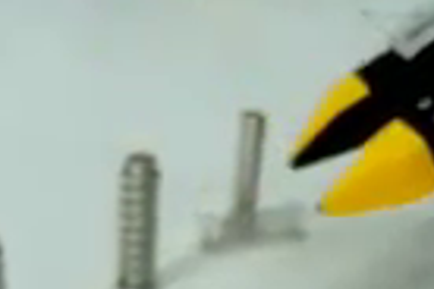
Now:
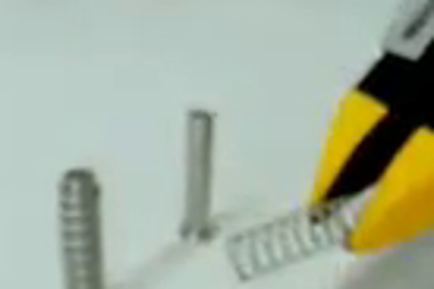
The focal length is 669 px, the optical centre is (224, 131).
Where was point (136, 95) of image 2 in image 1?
[185, 100]
